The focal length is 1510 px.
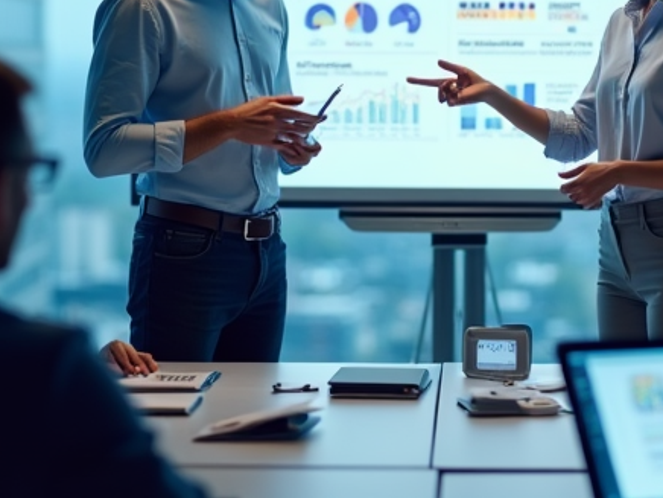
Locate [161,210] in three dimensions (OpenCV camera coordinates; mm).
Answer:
(-409, -94, 3722)

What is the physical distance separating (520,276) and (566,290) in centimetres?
15

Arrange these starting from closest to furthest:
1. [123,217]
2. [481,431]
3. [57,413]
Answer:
[57,413] → [481,431] → [123,217]

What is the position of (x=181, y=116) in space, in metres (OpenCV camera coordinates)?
(-0.37, -0.33, 3.75)

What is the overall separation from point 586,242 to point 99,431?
3.47 m

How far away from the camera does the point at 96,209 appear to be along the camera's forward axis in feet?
16.3

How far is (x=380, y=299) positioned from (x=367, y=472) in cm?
251

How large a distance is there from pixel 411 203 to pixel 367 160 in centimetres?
19

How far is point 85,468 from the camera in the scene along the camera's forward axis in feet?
5.12

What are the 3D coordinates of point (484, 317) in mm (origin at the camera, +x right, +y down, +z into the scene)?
(495, 221, 4908)

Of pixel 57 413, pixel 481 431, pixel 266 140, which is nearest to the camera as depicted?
pixel 57 413

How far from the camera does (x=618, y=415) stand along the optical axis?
2.07 metres

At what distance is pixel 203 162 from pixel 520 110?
0.84 m

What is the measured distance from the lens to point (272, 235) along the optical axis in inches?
150

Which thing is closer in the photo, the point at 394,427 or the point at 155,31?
the point at 394,427

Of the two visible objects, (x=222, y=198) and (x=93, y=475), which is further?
(x=222, y=198)

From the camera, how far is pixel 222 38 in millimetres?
3794

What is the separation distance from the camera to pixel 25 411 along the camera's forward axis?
1.54m

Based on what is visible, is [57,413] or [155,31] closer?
[57,413]

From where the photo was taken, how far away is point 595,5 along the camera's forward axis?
457 cm

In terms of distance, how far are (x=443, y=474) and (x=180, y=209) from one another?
147 centimetres

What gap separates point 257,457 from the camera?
8.19 ft

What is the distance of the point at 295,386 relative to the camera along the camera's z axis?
9.95 ft
